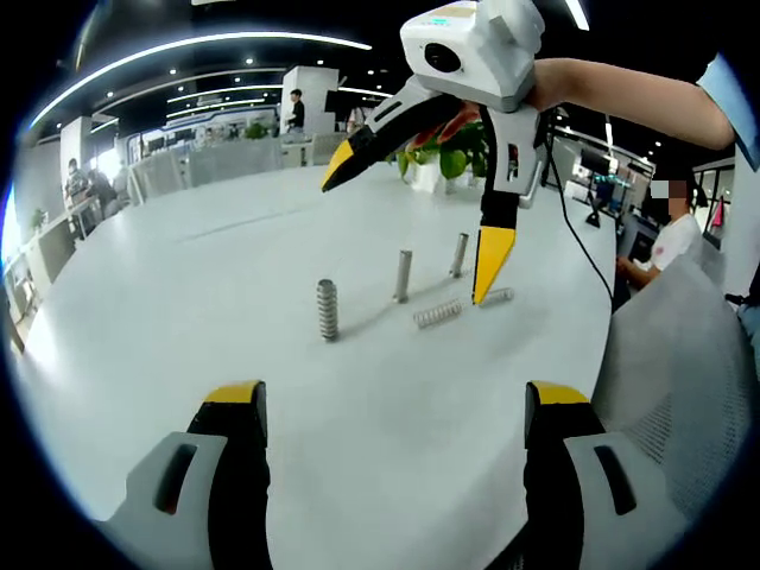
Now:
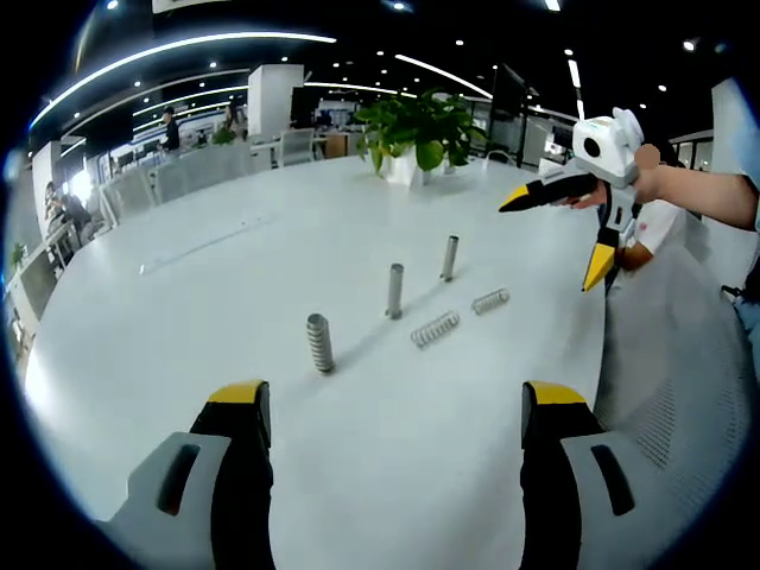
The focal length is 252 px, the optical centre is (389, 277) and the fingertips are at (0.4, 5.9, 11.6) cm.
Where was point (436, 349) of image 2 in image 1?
[437, 332]
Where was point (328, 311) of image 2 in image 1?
[338, 282]
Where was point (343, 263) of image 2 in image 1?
[360, 252]
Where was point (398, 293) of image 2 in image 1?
[405, 279]
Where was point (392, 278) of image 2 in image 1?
[401, 263]
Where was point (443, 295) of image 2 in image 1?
[450, 287]
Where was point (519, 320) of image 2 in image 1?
[521, 318]
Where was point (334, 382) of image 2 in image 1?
[337, 350]
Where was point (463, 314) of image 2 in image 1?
[466, 305]
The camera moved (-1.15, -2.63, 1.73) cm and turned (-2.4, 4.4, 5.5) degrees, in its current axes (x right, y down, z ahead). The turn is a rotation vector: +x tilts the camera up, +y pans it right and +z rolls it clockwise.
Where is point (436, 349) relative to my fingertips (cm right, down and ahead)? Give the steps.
Match in image 1: (437, 332)
Lens distortion: small
With the camera's turn undone = (437, 332) rotated by (2.4, -4.4, -5.5) degrees = (421, 317)
Parallax in y = 317 - 349 = -32 px
Pixels from centre = 317 - 277 = 40 px
Depth = (focal length × move down - pixels from centre × move ahead) / parallax = (252 × (-2.63) - 40 × 1.73) / (-32) = (-662.76 - 69.2) / (-32) = -731.96 / (-32) = 22.9 cm
Right of the camera ≈ 4.4 cm
Down from the camera ≈ 6.8 cm
From the fingertips = (right, down, depth) - fingertips = (4.4, 6.8, 22.9) - (0.4, 5.9, 11.6) = (4.0, 0.9, 11.3) cm
If I closed now, would that point be between the fingertips? no
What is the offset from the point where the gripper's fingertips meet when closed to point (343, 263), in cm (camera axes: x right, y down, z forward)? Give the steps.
Match in image 1: (360, 252)
Lens distortion: small
With the camera's turn undone = (360, 252) rotated by (2.4, -4.4, -5.5) degrees = (337, 245)
Parallax in y = 245 - 263 = -18 px
Pixels from centre = 245 - 277 = -32 px
Depth = (focal length × move down - pixels from centre × move ahead) / parallax = (252 × (-2.63) - (-32) × 1.73) / (-18) = (-662.76 - (-55.36)) / (-18) = -607.4 / (-18) = 33.7 cm
Right of the camera = (x - centre x) × depth / focal length = (343 - 389) × 33.7 / 252 = -6.2 cm
Down from the camera = (y - centre y) × depth / focal length = (263 - 277) × 33.7 / 252 = -1.9 cm
From the fingertips = (right, down, depth) - fingertips = (-6.2, -1.9, 33.7) - (0.4, 5.9, 11.6) = (-6.6, -7.8, 22.1) cm
If I closed now, would that point be between the fingertips? no
